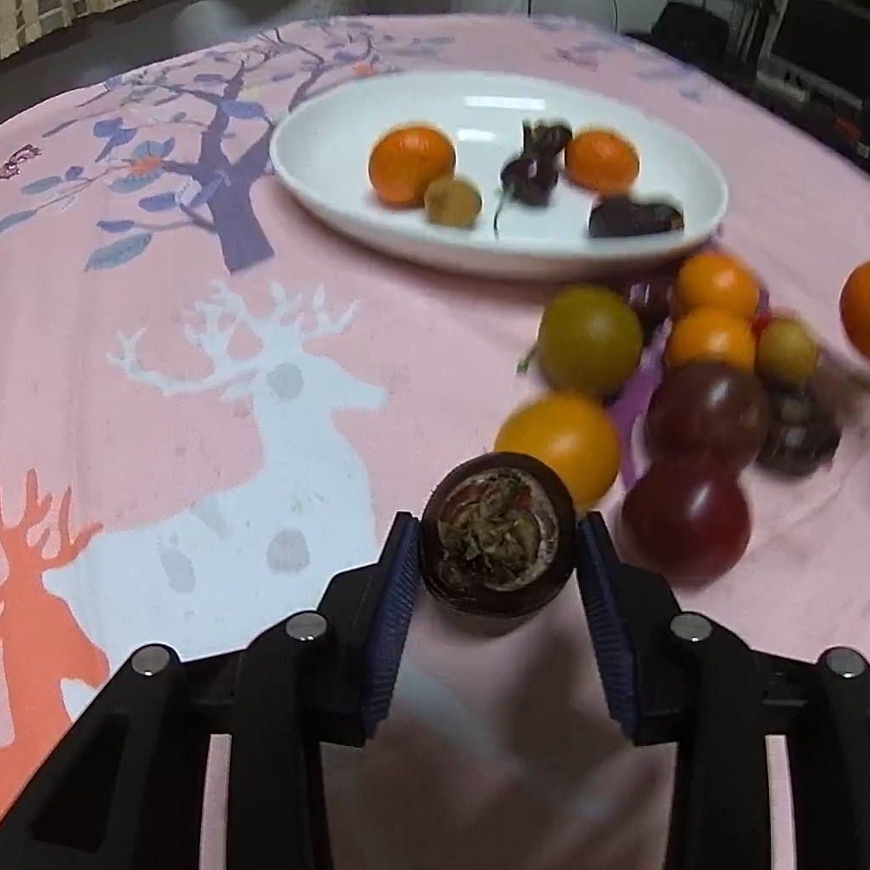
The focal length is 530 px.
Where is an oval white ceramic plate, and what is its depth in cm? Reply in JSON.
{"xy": [321, 146], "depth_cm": 27.4}
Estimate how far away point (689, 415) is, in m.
0.152
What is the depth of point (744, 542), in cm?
13.2
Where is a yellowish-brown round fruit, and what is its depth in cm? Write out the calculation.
Pixel: (453, 200)
Edge pixels: (424, 196), (481, 206)
Size in pixels = √((481 - 424)² + (206 - 196)²) = 58 px
Real size ≈ 2.6 cm
Distance from the camera = focal length · real size / size in pixels = 530 · 2.6 / 58 = 23.8 cm
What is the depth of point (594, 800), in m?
0.103
